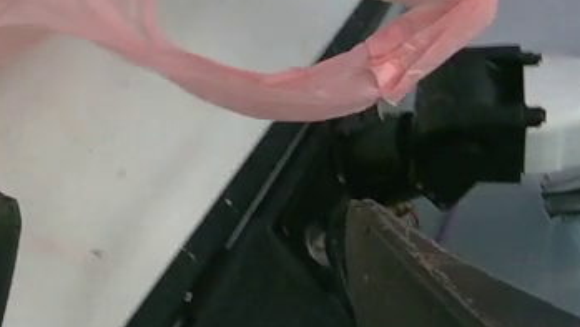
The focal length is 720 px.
How far from the camera would you say the spot at x=530, y=201 is? (in meters) Answer in JSON. -> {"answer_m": 0.805}
Looking from the camera, how much further away is the spot at x=221, y=50 than the spot at x=529, y=299? (in meters) Answer in JSON. -> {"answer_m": 0.407}
Of the spot at x=564, y=20 and the spot at x=17, y=37, which has the smaller depth? Answer in JSON. -> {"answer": "spot at x=17, y=37"}
what depth is the spot at x=167, y=226 at
(in meters) Answer in JSON. -> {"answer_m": 0.422}
Can you tell how far the spot at x=208, y=289 is from the camera? (in meters) Answer in JSON. -> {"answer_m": 0.431}
How far apart are the spot at x=167, y=226 and the spot at x=530, y=201 in real space, point to point? (in meters) Answer in JSON. -> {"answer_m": 0.504}
Estimate how far the spot at x=529, y=299 lies from the spot at x=17, y=37 in the physical scene. (in meters) Answer in JSON. -> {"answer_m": 0.346}
